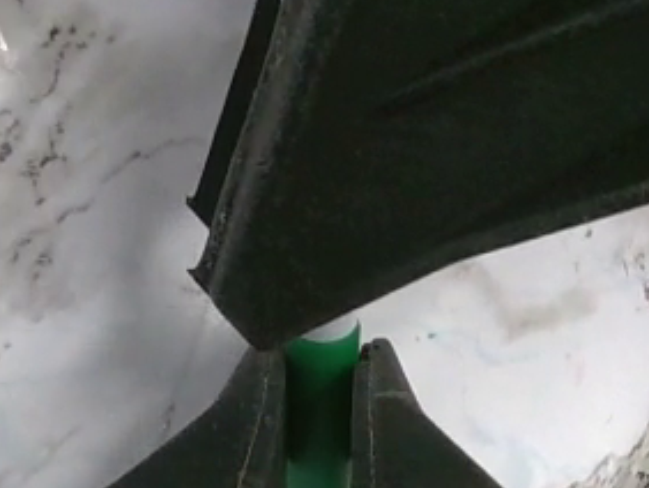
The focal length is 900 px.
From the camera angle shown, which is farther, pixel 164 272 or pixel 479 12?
pixel 164 272

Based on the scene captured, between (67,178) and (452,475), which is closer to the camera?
(452,475)

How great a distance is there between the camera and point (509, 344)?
7.52 inches

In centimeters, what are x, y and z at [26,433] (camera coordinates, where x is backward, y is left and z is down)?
(-15.2, 4.9, 3.2)

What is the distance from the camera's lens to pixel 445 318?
185 mm

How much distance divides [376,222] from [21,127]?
0.076 metres

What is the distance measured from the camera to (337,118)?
0.096m

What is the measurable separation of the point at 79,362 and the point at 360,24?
90 millimetres

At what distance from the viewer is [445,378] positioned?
7.26 inches

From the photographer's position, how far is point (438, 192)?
0.103 meters

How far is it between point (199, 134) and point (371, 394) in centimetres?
7.1

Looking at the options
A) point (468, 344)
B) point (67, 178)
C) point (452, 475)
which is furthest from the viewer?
point (468, 344)

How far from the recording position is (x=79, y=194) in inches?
6.13

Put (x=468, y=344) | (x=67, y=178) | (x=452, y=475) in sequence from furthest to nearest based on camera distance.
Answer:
(x=468, y=344) → (x=67, y=178) → (x=452, y=475)

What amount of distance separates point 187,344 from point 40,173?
3.9cm

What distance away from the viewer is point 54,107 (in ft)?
0.506

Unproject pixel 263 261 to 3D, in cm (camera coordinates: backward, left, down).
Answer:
(-10.7, 0.7, 0.2)

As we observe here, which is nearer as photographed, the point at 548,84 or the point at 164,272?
the point at 548,84

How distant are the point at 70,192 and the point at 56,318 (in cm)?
2.2

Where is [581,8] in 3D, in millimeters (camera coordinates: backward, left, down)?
(-87, -25, -23)

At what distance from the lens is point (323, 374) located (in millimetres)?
127

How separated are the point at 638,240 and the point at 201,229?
4.10 inches

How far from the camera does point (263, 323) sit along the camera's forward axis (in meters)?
0.112
